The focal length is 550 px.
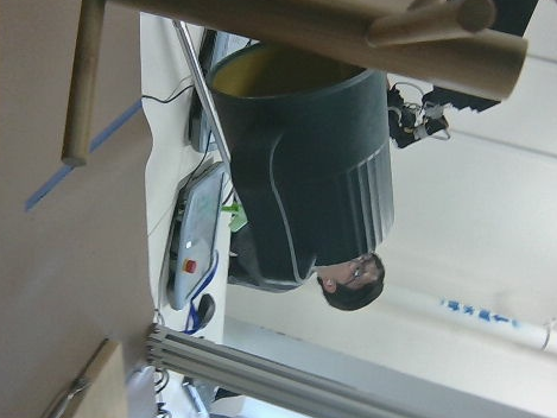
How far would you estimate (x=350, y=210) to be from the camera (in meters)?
0.254

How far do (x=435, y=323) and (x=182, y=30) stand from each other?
241.1cm

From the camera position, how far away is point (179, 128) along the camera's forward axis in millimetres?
1006

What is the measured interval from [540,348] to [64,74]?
2.880m

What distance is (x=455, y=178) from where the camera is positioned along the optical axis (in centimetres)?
274.0

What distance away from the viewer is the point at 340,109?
22.4 cm

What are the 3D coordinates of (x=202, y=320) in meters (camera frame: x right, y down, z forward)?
(-0.206, 0.301, 1.501)

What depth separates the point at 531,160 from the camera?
8.472ft

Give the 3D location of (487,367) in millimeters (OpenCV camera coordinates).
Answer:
(1025, 778, 2724)

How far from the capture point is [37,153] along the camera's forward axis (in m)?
0.424

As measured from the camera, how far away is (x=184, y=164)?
3.553 feet

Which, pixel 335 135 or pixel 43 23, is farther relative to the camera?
pixel 43 23

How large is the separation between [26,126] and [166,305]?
84.8 centimetres

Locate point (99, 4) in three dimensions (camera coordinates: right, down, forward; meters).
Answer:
(-0.074, -0.085, 0.226)

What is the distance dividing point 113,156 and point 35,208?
121mm

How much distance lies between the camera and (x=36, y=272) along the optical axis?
18.47 inches

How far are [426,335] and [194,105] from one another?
216.7 cm

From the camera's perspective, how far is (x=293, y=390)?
76.3cm

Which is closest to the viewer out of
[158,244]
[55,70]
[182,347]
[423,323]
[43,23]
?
[43,23]

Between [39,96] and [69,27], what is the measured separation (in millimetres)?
59

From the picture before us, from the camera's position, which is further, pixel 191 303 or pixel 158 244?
pixel 191 303

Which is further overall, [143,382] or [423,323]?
[423,323]

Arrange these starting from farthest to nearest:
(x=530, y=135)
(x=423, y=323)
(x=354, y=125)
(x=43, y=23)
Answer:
1. (x=423, y=323)
2. (x=530, y=135)
3. (x=43, y=23)
4. (x=354, y=125)
